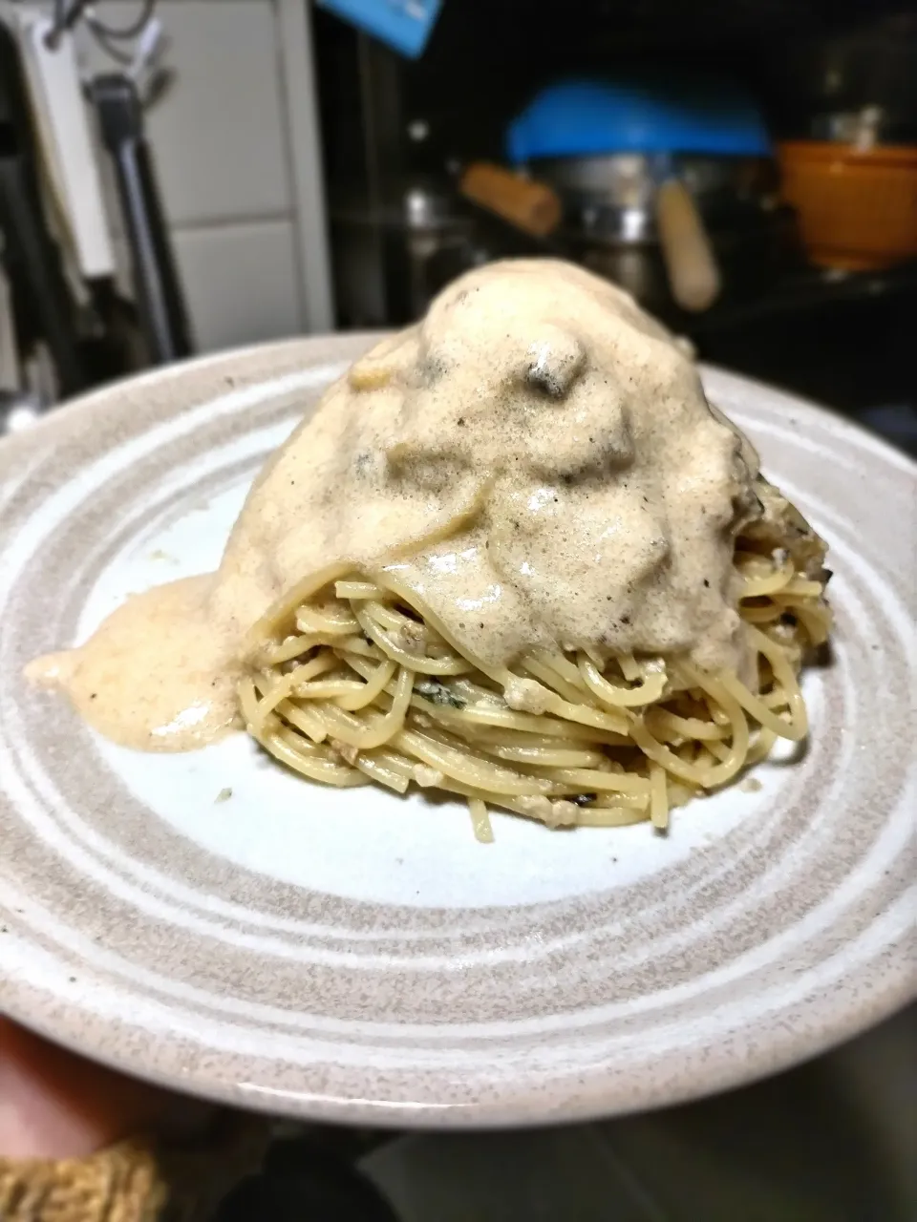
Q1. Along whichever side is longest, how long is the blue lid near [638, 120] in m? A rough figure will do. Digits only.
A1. 0.2

